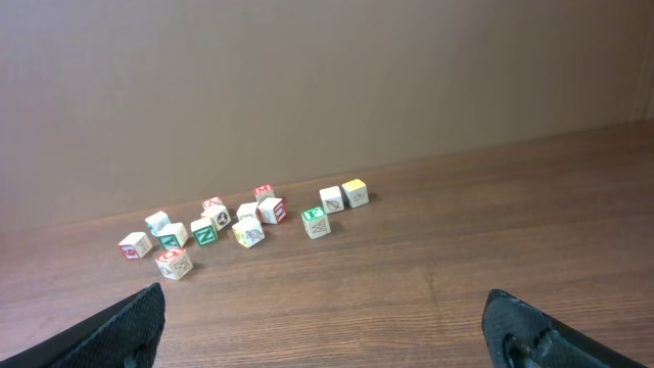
Hit the bee-marked cube at [174, 261] from its left side, as seen in the image: would it move toward the picture's middle?
=> yes
If the red-faced cube at [271, 208] were moved to the opposite side of the gripper, would it then be to the left of the gripper from the camera's view?
=> no
From the camera's view, to which side is the gripper displaced from the bee-marked cube at [174, 261], right or left?
=> right
